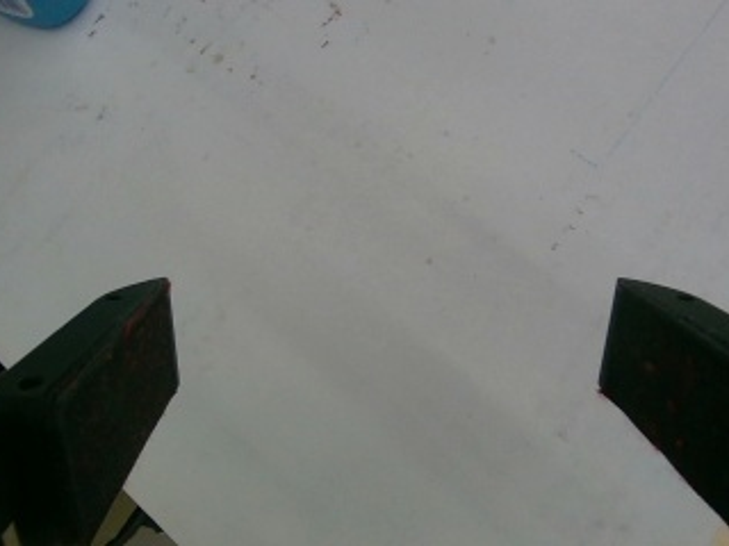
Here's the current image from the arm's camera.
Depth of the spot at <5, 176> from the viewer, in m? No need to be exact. 0.27
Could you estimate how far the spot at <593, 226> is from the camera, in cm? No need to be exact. 25
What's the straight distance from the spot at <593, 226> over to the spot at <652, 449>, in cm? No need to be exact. 11
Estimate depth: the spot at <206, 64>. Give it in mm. 279
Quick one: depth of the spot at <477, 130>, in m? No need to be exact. 0.26
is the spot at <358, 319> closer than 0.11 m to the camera No.
